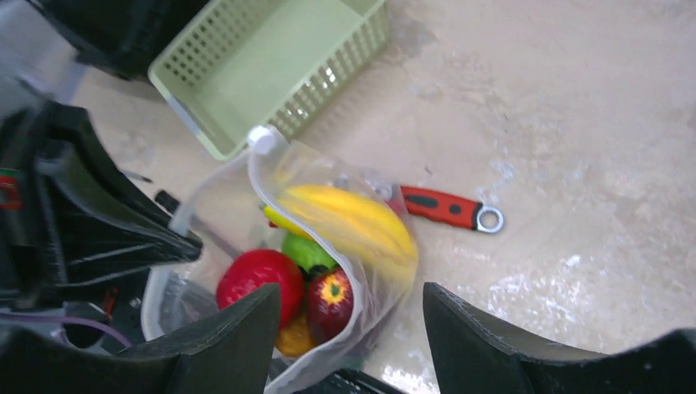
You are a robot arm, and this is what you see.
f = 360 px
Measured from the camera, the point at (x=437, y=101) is 464 mm away.
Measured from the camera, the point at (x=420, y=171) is 450 mm away.
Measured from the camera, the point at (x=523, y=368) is 63 mm away.
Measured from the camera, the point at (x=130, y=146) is 597 mm away.
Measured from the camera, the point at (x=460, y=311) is 104 mm away.
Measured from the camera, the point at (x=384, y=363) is 415 mm away.
